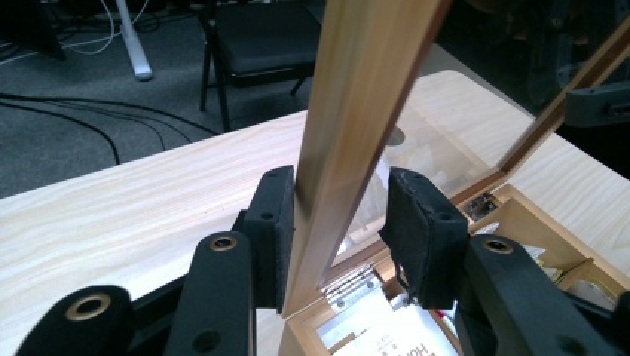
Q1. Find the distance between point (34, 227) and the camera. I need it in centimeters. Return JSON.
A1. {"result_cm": 27.5}

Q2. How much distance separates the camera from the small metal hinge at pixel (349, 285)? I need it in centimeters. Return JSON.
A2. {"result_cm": 20.1}

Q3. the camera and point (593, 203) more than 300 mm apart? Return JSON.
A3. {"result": true}

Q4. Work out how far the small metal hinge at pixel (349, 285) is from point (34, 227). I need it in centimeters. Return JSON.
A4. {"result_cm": 27.4}

